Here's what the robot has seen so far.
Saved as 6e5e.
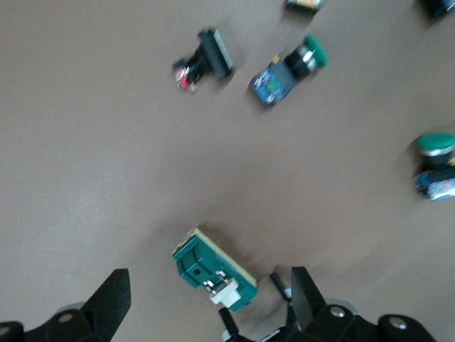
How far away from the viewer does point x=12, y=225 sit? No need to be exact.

368mm.

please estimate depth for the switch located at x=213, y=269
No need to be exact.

Depth: 337mm.

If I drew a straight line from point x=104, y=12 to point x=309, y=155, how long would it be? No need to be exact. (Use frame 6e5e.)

~283mm

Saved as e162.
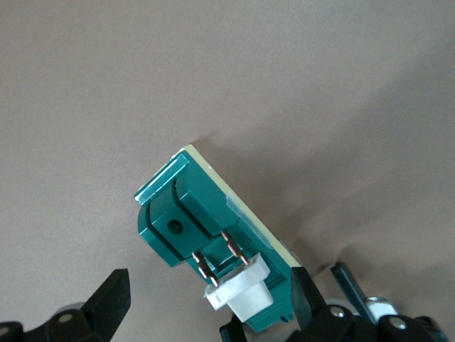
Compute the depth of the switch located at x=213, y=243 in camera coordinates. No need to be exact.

Roughly 156mm from the viewpoint.

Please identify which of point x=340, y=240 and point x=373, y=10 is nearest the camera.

Point x=373, y=10 sits closer.

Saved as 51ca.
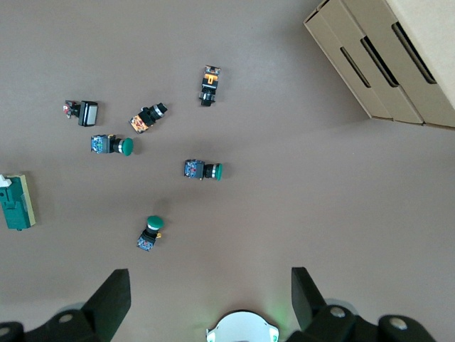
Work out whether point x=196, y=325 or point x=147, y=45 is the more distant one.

The farther one is point x=196, y=325.

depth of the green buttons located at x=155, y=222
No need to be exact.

That's 613mm.

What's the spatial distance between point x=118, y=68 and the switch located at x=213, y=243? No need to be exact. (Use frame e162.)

About 124mm, straight-line.

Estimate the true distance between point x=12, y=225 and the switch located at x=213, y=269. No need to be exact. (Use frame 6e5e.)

Just about 280mm.

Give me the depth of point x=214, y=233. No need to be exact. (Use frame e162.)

Looks like 142mm.

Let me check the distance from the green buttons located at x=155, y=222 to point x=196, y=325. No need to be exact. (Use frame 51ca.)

They're about 319mm apart.

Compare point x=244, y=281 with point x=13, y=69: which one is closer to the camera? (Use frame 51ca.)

Point x=13, y=69.

